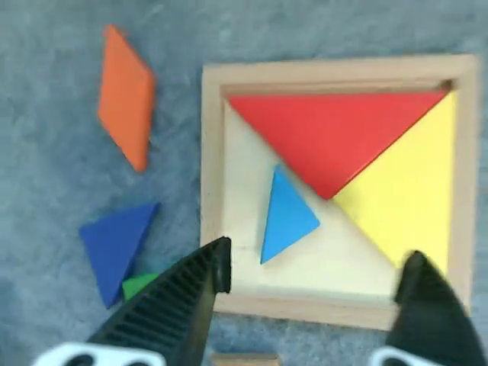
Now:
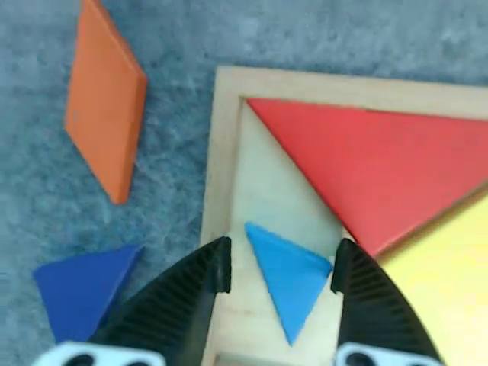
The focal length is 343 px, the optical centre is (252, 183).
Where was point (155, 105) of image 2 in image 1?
[162, 97]
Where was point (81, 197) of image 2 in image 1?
[112, 171]
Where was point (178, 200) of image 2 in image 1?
[182, 165]
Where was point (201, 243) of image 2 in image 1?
[200, 192]
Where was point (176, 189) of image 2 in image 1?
[180, 157]
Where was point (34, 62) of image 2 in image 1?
[75, 74]
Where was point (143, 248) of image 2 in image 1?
[158, 204]
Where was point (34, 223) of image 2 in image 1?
[78, 193]
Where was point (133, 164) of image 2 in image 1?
[148, 141]
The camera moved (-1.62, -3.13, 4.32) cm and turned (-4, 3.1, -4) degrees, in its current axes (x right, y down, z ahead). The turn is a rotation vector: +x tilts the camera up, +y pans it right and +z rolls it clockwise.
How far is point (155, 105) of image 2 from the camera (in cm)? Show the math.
Same point in image 1: (162, 97)
Lens distortion: small
Corrected for the turn = (162, 97) rotated by (4, -3.1, 4) degrees = (147, 62)
Shift in y = 62 - 105 = -43 px
Pixels from centre = 62 - 183 = -121 px
Depth = (focal length * move down - pixels from centre * move ahead) / shift = (343 * (-3.13) - (-121) * 4.32) / (-43) = (-1073.59 - (-522.72)) / (-43) = -550.87 / (-43) = 12.8 cm
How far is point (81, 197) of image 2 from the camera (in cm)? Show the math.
Same point in image 1: (112, 171)
Lens distortion: small
Corrected for the turn = (112, 171) rotated by (4, -3.1, 4) degrees = (91, 136)
Shift in y = 136 - 197 = -61 px
Pixels from centre = 136 - 183 = -47 px
Depth = (focal length * move down - pixels from centre * move ahead) / shift = (343 * (-3.13) - (-47) * 4.32) / (-61) = (-1073.59 - (-203.04)) / (-61) = -870.55 / (-61) = 14.3 cm
